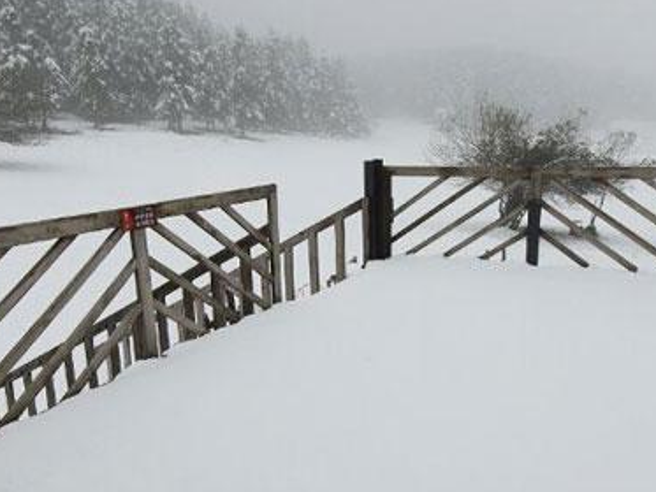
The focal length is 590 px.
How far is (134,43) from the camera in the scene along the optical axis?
56.6 m

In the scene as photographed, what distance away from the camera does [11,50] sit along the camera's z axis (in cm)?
4218

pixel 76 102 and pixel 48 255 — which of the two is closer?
pixel 48 255

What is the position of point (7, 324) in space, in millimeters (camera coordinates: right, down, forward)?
(-7028, 1726, 12790)

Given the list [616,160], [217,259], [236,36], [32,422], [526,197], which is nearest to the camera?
[32,422]

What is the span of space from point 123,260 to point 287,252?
10.7m

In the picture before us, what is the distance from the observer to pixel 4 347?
470 inches

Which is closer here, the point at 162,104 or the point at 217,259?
the point at 217,259

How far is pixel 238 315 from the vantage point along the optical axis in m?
6.28

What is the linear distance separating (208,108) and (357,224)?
3501 centimetres

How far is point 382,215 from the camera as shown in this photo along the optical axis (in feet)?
28.6

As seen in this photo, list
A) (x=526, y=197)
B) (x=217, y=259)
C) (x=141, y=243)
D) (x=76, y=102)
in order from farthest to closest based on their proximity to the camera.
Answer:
(x=76, y=102) > (x=526, y=197) > (x=217, y=259) > (x=141, y=243)

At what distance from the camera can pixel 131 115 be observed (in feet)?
183

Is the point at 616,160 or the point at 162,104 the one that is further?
the point at 162,104

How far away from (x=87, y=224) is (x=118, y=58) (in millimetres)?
55116

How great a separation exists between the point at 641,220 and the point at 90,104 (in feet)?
137

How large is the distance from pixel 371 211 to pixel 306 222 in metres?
13.8

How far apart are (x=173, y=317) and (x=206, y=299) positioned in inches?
16.7

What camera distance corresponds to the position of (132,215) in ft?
15.6

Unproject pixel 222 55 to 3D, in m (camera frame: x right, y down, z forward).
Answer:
(-11.36, -20.43, 64.83)

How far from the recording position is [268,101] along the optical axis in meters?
69.2

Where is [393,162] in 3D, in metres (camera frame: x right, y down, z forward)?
(5.39, -6.85, 49.34)

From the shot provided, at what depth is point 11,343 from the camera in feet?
39.8
